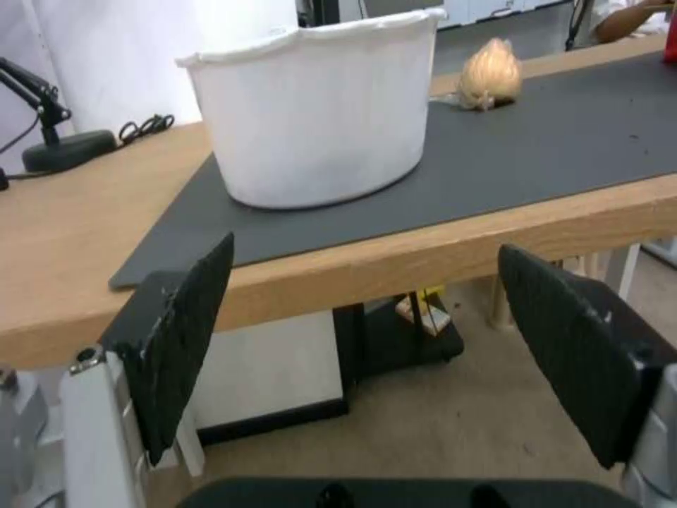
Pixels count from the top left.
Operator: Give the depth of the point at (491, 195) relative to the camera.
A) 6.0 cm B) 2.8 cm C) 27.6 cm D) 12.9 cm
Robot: C)
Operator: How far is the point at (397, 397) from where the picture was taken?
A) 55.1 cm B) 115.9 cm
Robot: B)
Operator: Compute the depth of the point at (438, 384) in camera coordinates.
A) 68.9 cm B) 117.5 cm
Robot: B)
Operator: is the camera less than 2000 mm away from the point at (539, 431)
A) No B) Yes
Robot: B)
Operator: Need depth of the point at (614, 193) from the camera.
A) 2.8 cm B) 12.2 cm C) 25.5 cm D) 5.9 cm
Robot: C)
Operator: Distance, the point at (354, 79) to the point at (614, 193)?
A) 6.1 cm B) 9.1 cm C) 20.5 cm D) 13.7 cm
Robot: C)
